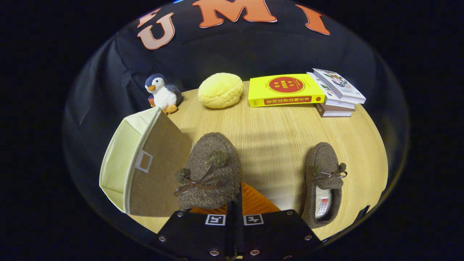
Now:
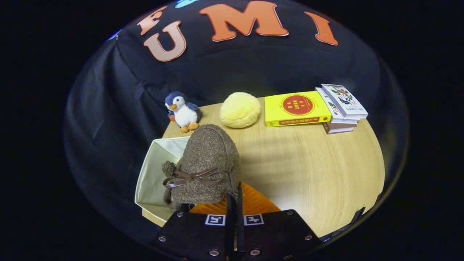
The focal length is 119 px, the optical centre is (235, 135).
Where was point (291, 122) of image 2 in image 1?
[278, 101]
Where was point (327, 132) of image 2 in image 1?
[322, 115]
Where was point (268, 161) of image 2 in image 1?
[249, 144]
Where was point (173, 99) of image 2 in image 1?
[152, 80]
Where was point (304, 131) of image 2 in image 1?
[295, 113]
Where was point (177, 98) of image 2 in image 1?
[156, 79]
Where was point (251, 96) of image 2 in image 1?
[233, 75]
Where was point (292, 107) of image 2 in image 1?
[280, 86]
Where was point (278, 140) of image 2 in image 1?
[263, 121]
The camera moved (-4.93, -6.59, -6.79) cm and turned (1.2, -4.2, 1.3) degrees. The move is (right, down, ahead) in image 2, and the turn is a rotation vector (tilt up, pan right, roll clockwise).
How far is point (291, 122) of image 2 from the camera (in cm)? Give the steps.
In image 1: (278, 101)
Lens distortion: too large to triangulate
Depth ≈ 42.2 cm
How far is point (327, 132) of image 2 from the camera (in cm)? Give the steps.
In image 1: (322, 115)
Lens distortion: too large to triangulate
Depth ≈ 36.5 cm
